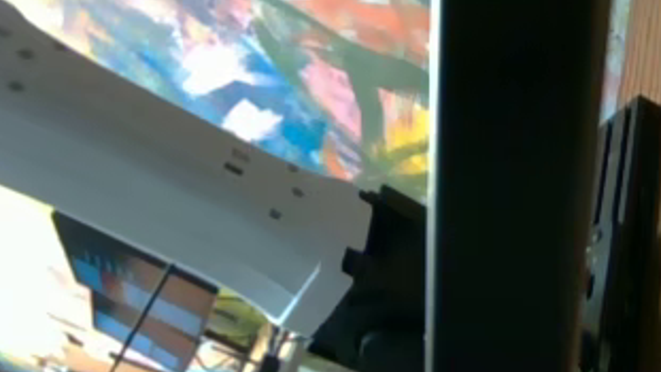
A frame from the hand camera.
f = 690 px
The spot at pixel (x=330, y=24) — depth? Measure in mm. 1060 millimetres
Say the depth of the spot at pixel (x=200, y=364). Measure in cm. 239.5 centimetres
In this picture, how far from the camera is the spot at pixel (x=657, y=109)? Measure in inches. 17.3 inches
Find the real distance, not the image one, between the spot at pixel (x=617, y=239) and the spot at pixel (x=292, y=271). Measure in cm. 19.6 centimetres
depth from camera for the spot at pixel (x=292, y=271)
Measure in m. 0.305 metres
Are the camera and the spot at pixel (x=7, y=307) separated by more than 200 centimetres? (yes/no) yes
